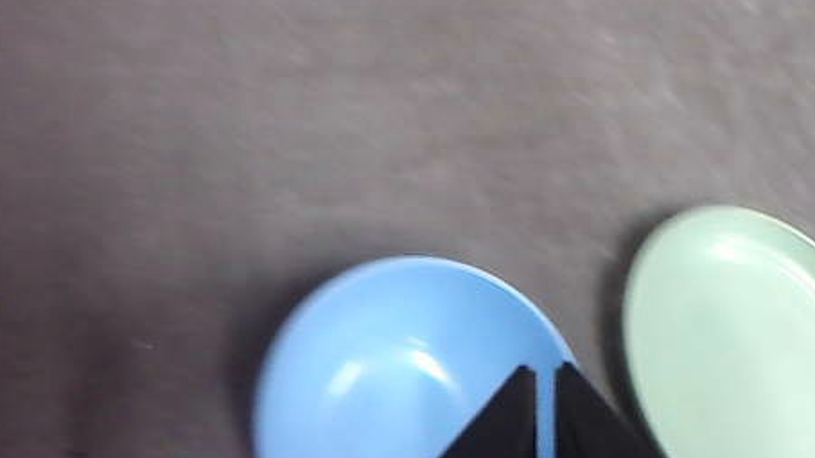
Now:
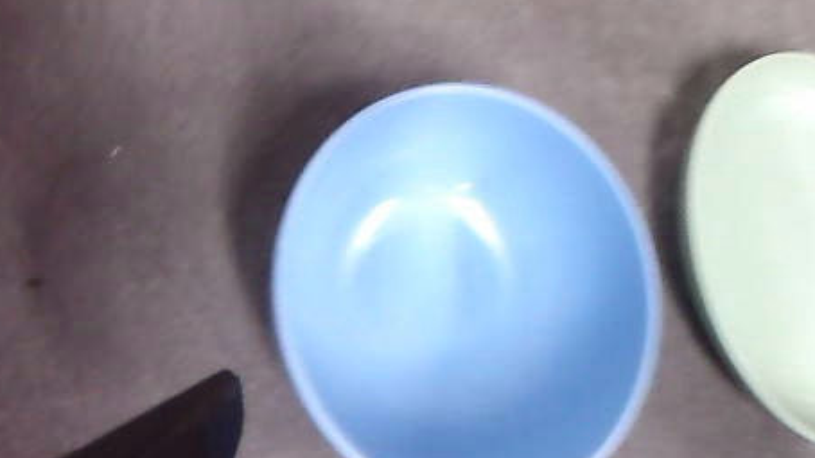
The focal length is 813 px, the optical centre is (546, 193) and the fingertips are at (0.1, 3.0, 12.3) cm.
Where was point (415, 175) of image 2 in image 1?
[380, 337]
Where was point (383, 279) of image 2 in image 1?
[356, 425]
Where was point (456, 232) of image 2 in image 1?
[418, 383]
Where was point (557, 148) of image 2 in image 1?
[501, 304]
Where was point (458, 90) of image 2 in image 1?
[412, 262]
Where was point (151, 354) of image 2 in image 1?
out of view
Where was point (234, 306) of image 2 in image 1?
out of view
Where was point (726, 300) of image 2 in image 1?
[669, 424]
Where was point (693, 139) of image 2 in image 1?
[628, 286]
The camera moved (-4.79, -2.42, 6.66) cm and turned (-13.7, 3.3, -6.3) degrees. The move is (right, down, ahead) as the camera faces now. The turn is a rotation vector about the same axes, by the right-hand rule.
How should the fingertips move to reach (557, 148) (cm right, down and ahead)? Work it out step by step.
Same point in image 1: (501, 304)
Lens distortion: small
With the camera's turn undone = (501, 304) rotated by (13.7, -3.3, 6.3) degrees = (453, 101)
Parallax in x = 453 - 557 = -104 px
Pixels from centre = 453 - 546 = -93 px
Depth = (focal length · move right - pixels from centre · move ahead) / parallax = (813 · (-4.79) - (-93) · 6.66) / (-104) = (-3894.27 - (-619.38)) / (-104) = -3274.89 / (-104) = 31.5 cm
Right of the camera = (x - centre x) · depth / focal length = (557 - 546) · 31.5 / 813 = 0.4 cm
Down from the camera = (y - centre y) · depth / focal length = (148 - 193) · 31.5 / 813 = -1.7 cm
From the fingertips = (right, down, depth) - fingertips = (0.4, -1.7, 31.5) - (0.1, 3.0, 12.3) = (0.3, -4.7, 19.2) cm
Between the fingers? no
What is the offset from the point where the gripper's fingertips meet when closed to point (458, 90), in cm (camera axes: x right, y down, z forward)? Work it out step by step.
Same point in image 1: (412, 262)
Lens distortion: small
With the camera's turn undone = (412, 262) rotated by (13.7, -3.3, 6.3) degrees = (365, 48)
Parallax in x = 365 - 458 = -93 px
Pixels from centre = 365 - 546 = -181 px
Depth = (focal length · move right - pixels from centre · move ahead) / parallax = (813 · (-4.79) - (-181) · 6.66) / (-93) = (-3894.27 - (-1205.46)) / (-93) = -2688.81 / (-93) = 28.9 cm
Right of the camera = (x - centre x) · depth / focal length = (458 - 546) · 28.9 / 813 = -3.1 cm
Down from the camera = (y - centre y) · depth / focal length = (90 - 193) · 28.9 / 813 = -3.7 cm
From the fingertips = (right, down, depth) - fingertips = (-3.1, -3.7, 28.9) - (0.1, 3.0, 12.3) = (-3.2, -6.7, 16.6) cm
Between the fingers? no
